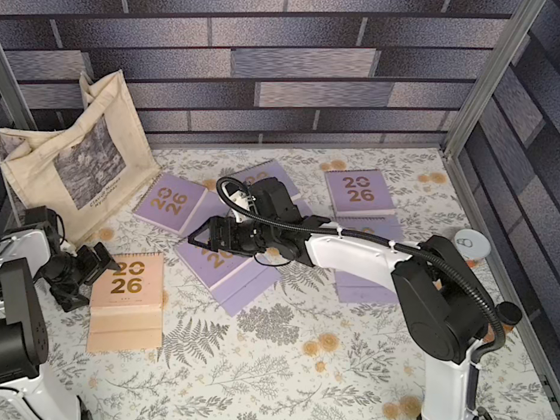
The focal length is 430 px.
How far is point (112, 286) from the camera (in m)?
0.941
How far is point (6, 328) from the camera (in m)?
0.493
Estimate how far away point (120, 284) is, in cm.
94.7
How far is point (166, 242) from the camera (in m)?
1.038
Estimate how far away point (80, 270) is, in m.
0.838
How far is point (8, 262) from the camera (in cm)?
52.4
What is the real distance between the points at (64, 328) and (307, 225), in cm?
55.6
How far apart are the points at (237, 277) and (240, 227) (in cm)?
19.2
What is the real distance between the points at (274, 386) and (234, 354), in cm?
9.7
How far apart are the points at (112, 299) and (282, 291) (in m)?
0.368
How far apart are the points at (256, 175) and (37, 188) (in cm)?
54.2
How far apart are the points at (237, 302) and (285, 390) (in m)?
0.200
